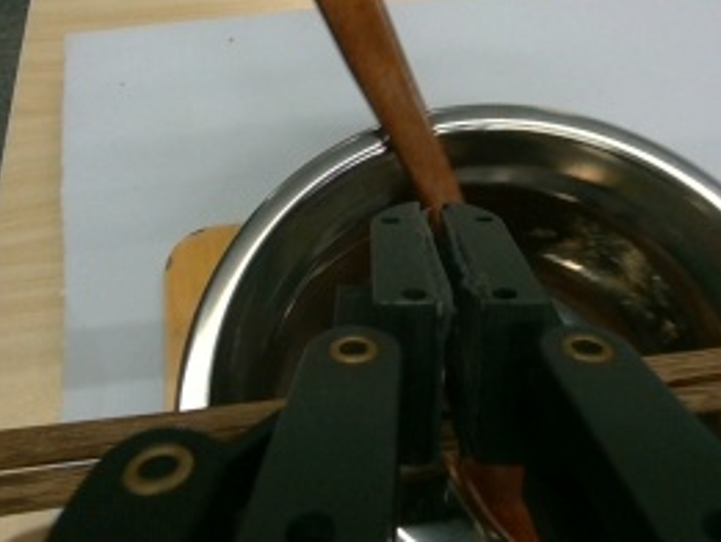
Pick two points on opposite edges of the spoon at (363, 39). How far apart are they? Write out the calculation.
Real size ≈ 1.2 cm
Opposite edges: (340, 50), (393, 27)
Size in pixels = sqrt((393 - 340)^2 + (50 - 27)^2) = 58 px
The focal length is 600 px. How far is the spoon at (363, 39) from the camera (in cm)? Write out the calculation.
Distance from the camera = focal length * real size / size in pixels = 600 * 1.2 / 58 = 12.4 cm
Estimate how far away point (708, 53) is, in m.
0.22
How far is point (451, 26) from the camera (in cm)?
22.8
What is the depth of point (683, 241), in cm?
14.3
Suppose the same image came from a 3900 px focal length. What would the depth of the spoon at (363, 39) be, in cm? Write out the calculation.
Distance from the camera = focal length * real size / size in pixels = 3900 * 1.2 / 58 = 80.7 cm
